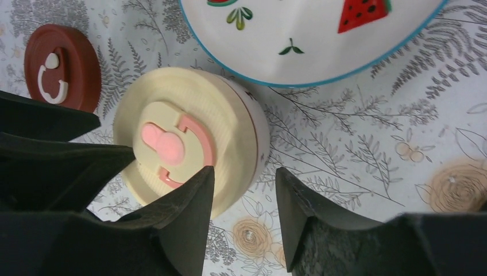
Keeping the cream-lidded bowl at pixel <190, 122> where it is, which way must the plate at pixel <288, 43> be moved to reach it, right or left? left
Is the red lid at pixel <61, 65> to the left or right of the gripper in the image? left
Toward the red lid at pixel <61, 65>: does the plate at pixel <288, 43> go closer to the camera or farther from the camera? farther
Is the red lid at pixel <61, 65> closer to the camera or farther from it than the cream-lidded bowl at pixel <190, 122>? farther
